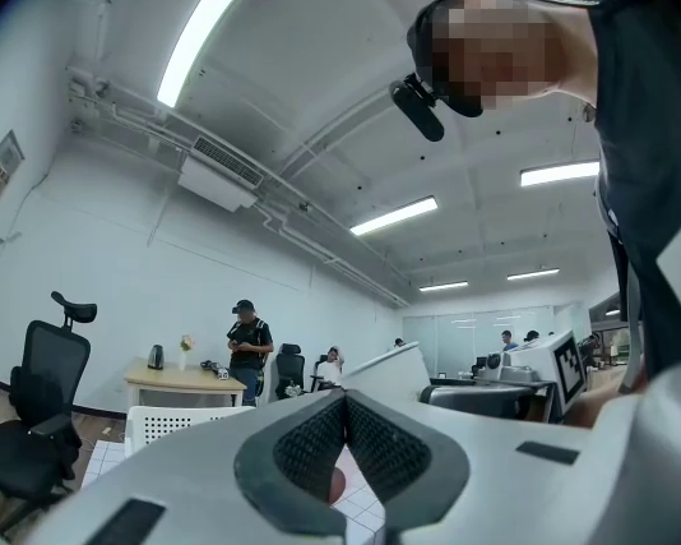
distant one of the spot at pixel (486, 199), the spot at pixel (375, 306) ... spot at pixel (375, 306)
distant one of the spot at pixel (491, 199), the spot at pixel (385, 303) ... spot at pixel (385, 303)
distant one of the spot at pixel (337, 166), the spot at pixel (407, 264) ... spot at pixel (407, 264)
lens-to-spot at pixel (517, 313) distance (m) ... 3.88
